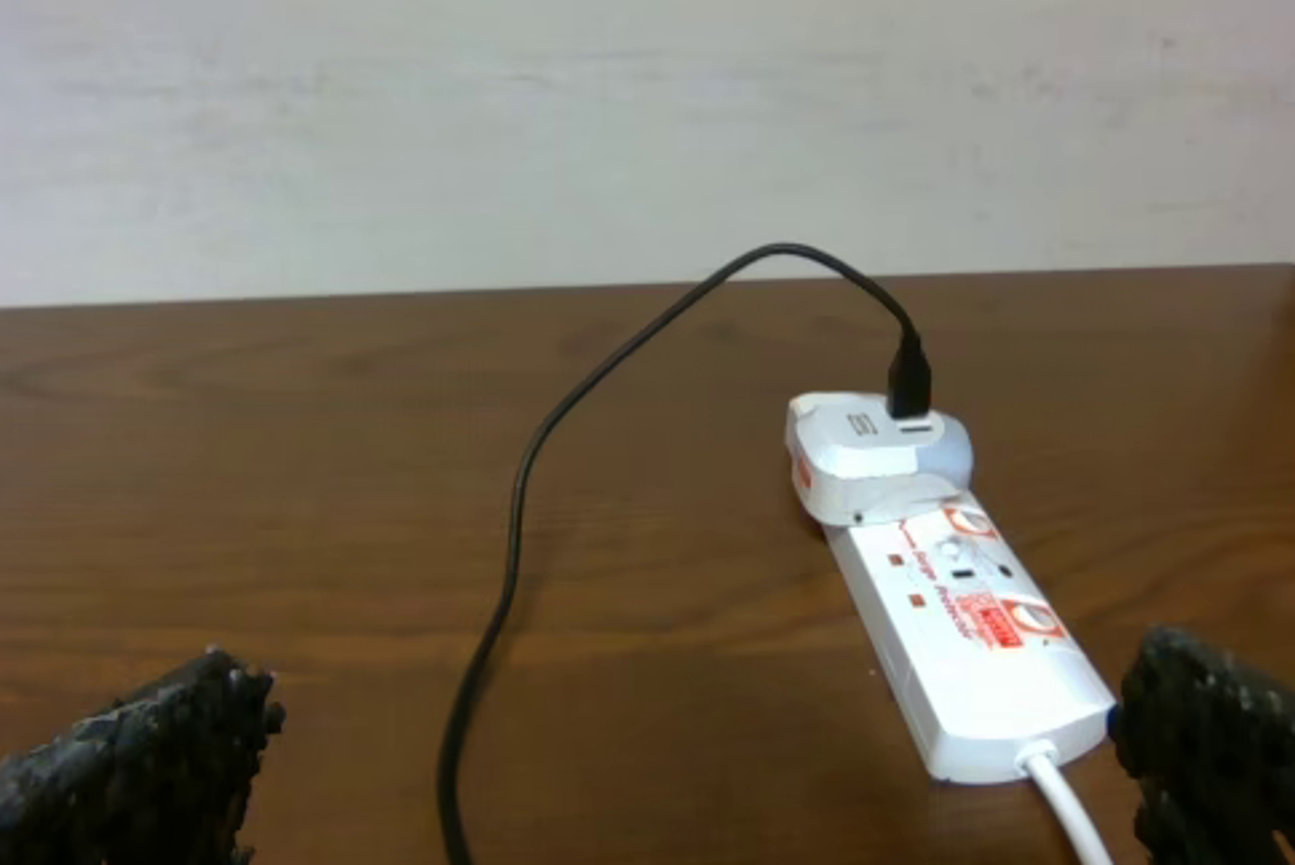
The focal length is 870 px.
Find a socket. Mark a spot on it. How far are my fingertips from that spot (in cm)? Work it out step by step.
Where the fingertips would meet: pixel (661, 727), depth: about 9.5 cm
Socket: pixel (953, 611), depth: about 30.7 cm
Forward = object depth - fingertip depth = 30.7 - 9.5 = 21.2 cm
Right of the fingertips: about 10.3 cm
Down from the fingertips: about 3.7 cm
Distance = sqrt(forward^2 + right^2 + down^2) = sqrt(21.2^2 + 10.3^2 + 3.7^2) = 23.9 cm
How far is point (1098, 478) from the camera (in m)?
0.426
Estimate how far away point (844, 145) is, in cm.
59.4
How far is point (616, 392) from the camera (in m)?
0.498
